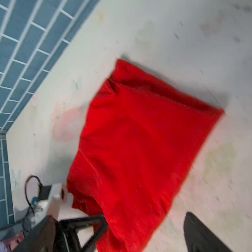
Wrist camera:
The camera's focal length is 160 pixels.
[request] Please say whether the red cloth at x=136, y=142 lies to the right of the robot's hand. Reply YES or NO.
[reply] YES.
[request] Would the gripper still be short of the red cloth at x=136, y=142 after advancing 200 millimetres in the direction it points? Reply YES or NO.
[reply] NO.
